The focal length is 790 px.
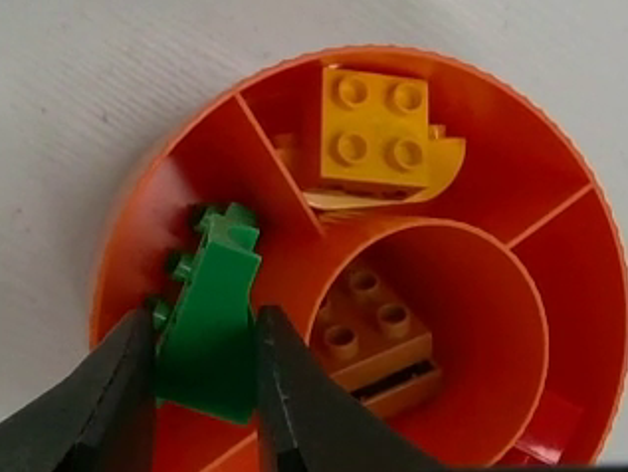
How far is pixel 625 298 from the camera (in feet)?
0.748

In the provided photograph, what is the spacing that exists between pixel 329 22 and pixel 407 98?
8.7 centimetres

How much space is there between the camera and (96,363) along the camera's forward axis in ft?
0.364

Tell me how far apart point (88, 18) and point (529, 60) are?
174mm

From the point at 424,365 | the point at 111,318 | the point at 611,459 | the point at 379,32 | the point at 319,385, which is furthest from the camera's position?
the point at 611,459

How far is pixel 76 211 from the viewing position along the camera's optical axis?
0.873 ft

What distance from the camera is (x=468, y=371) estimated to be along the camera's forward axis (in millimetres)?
213

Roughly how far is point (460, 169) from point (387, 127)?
3.6cm

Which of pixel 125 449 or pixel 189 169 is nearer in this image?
pixel 125 449

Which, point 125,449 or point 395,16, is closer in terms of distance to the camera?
point 125,449

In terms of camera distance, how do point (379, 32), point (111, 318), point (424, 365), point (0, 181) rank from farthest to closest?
point (379, 32)
point (0, 181)
point (424, 365)
point (111, 318)

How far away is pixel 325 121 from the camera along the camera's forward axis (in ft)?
0.691

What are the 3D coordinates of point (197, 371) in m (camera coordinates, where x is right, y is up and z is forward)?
(-0.021, -0.024, 0.141)

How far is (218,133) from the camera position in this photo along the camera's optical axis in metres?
0.201

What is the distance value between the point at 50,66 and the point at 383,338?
145mm

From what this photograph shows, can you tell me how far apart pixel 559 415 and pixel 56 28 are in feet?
0.659

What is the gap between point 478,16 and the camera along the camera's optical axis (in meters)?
0.313

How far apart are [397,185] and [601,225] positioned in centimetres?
5.8

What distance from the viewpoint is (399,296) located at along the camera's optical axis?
22.8 centimetres

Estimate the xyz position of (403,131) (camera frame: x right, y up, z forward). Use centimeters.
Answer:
(2.4, 2.9, 21.8)

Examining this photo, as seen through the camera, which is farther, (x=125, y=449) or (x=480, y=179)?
(x=480, y=179)

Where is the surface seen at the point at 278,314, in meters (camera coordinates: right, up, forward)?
(-0.006, -0.014, 0.138)

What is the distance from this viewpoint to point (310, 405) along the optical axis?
9.6 cm
